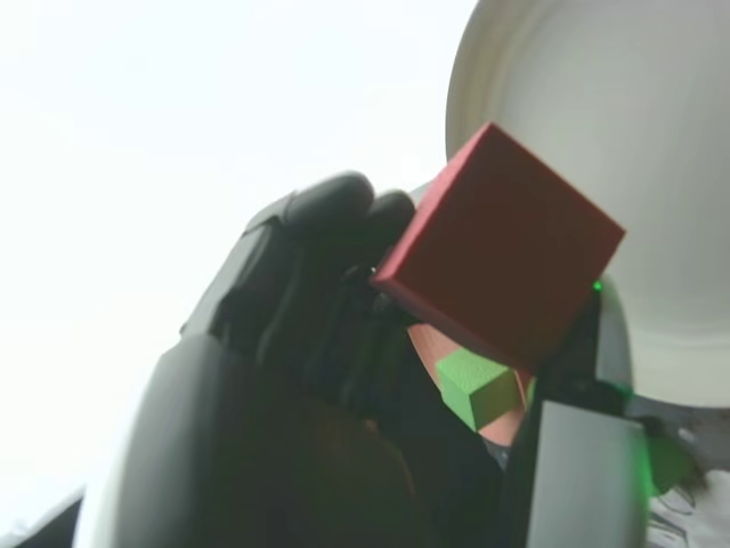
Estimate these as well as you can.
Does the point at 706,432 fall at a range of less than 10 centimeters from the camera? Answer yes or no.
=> No.
